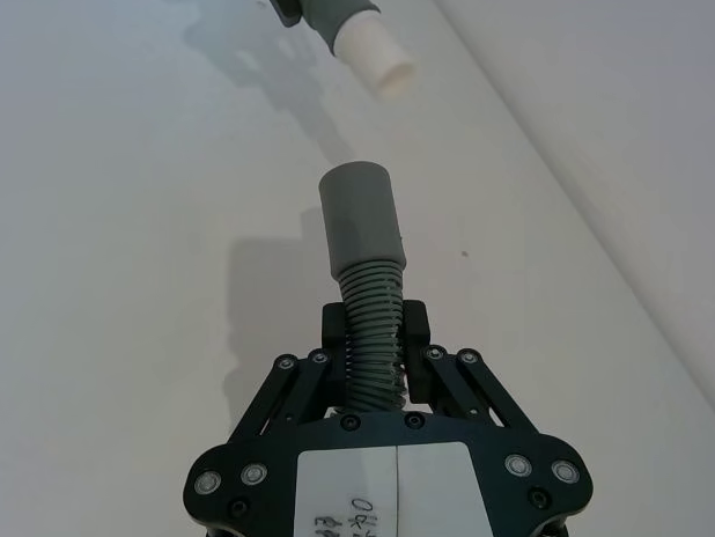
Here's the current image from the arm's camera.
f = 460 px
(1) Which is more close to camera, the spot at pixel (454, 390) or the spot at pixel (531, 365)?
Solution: The spot at pixel (454, 390), I think.
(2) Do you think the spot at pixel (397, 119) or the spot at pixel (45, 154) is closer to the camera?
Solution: The spot at pixel (45, 154) is closer to the camera.
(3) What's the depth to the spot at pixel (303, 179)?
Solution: Looks like 31.0 centimeters.
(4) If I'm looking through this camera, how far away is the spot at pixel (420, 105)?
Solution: The spot at pixel (420, 105) sits about 39.4 centimeters away.
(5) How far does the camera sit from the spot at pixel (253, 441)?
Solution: 10.7 centimeters or so.
